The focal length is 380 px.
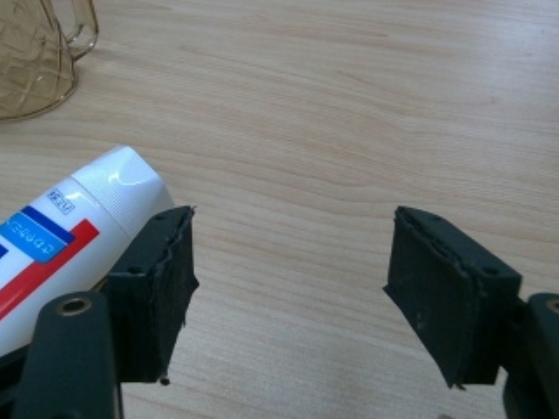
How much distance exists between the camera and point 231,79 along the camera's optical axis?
0.249 meters

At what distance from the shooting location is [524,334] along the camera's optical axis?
0.066m

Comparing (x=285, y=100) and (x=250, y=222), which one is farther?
(x=285, y=100)

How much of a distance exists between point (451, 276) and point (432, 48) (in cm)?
24.8

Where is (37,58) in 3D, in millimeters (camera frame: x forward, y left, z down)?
(211, 140, -88)

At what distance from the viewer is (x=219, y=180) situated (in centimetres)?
19.5

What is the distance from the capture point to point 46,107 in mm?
225

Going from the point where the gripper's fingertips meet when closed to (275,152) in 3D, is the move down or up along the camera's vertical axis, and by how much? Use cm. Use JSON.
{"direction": "up", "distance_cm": 3.7}

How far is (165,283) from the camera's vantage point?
7.6cm

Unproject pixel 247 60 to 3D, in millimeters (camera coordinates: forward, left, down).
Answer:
(263, 23, -104)

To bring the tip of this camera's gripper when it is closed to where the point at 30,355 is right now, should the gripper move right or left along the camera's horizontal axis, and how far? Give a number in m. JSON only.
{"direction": "left", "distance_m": 0.040}

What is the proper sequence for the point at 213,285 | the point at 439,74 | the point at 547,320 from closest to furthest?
1. the point at 547,320
2. the point at 213,285
3. the point at 439,74

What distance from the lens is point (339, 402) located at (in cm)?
13.3

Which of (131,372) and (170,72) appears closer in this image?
(131,372)

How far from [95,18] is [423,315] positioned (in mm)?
275

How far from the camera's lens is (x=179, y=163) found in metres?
0.202

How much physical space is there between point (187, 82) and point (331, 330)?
18.2cm

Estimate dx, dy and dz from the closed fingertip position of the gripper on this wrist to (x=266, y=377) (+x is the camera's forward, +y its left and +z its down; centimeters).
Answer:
(2.4, 0.8, 5.4)

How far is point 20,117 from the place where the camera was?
0.220m

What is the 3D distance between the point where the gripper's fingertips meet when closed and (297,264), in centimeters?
5.6

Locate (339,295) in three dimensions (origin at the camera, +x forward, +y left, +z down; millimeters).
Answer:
(157, -24, 35)

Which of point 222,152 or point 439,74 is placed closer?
point 222,152

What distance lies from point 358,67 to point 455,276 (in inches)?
8.46

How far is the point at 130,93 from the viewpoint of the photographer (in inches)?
9.43

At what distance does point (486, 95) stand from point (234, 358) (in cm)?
21.7

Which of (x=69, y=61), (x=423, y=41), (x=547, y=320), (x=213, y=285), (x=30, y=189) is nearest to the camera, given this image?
(x=547, y=320)

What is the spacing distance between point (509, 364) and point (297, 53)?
9.59 inches
